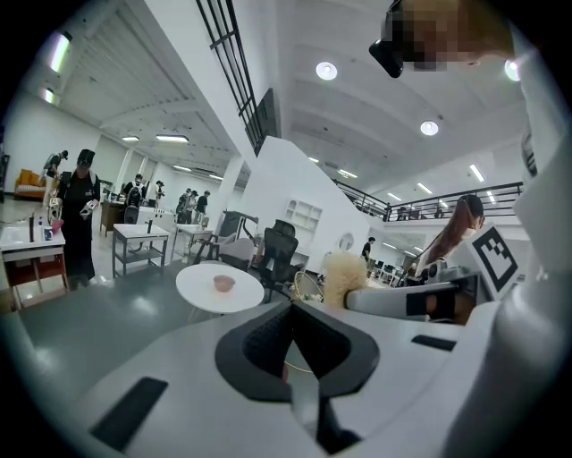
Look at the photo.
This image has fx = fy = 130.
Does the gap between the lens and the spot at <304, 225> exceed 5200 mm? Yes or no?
No.
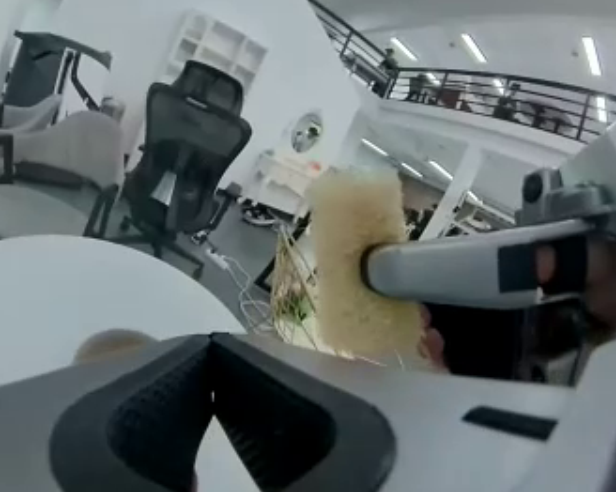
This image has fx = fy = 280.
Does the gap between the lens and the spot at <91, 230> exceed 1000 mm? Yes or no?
No.
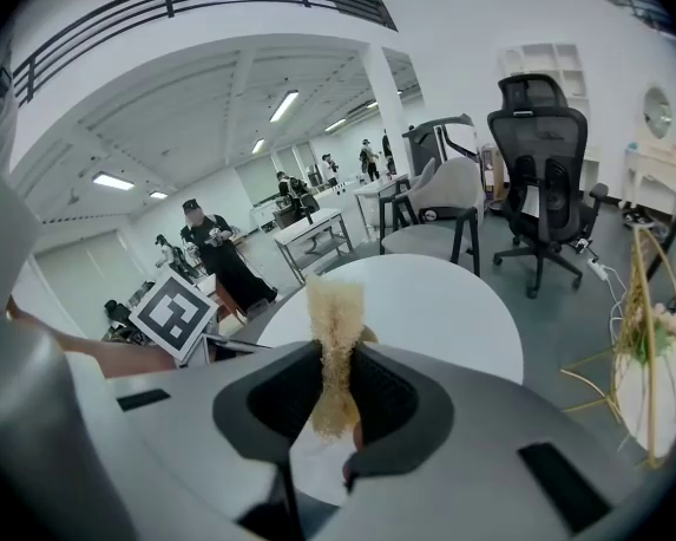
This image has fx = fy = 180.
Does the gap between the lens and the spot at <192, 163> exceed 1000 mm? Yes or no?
Yes.
